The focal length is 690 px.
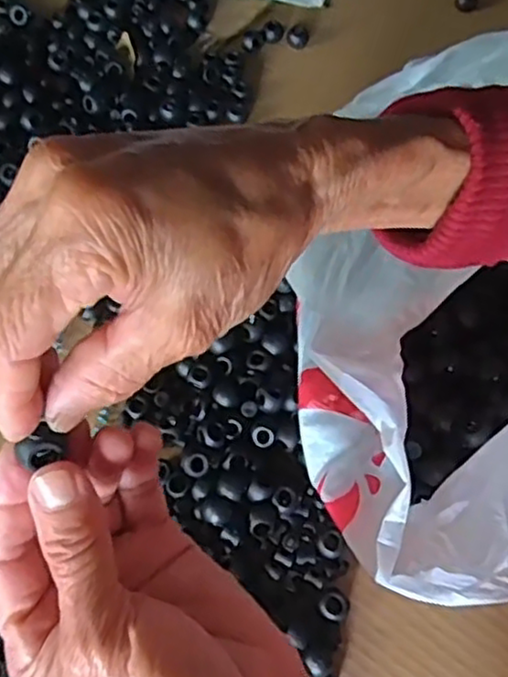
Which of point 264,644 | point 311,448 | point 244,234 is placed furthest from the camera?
point 311,448

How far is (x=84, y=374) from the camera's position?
18.9cm

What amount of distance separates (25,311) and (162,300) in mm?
34

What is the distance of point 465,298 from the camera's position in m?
0.335

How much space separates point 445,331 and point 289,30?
289mm

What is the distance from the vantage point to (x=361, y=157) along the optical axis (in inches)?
8.01

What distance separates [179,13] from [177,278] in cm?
40.1

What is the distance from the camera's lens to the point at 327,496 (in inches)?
12.10

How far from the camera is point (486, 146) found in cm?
23.4

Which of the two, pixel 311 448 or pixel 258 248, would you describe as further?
pixel 311 448

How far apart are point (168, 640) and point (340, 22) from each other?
1.540 feet

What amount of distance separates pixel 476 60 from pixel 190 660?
1.107 ft

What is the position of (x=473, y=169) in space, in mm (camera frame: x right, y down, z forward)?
(73, -57, 234)

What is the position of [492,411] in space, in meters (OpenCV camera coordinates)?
(0.103, 0.031, 0.307)

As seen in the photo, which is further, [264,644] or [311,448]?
[311,448]

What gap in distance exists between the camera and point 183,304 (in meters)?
0.176

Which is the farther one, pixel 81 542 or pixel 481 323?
pixel 481 323

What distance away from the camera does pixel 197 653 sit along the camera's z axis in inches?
8.11

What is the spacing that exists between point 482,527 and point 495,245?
104mm

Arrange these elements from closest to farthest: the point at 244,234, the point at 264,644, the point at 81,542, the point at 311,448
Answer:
1. the point at 244,234
2. the point at 81,542
3. the point at 264,644
4. the point at 311,448

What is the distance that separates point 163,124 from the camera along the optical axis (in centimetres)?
46.0

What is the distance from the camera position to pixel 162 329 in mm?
179

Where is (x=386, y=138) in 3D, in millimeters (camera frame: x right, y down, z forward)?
(40, -61, 214)
